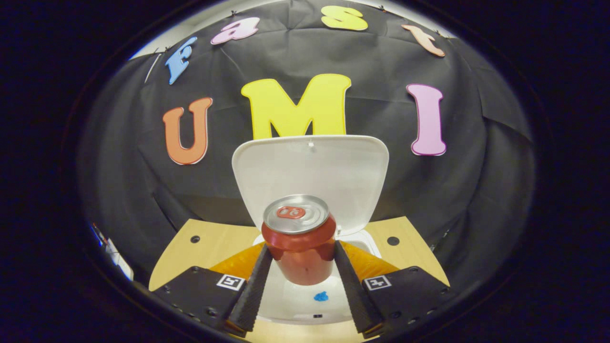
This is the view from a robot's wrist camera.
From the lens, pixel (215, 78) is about 36.6cm away.
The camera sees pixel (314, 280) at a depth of 12.3cm.
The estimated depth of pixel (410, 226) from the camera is 53.3cm.
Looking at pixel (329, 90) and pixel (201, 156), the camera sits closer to pixel (329, 90).
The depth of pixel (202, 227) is 58.7cm.
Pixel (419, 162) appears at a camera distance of 43.7cm.
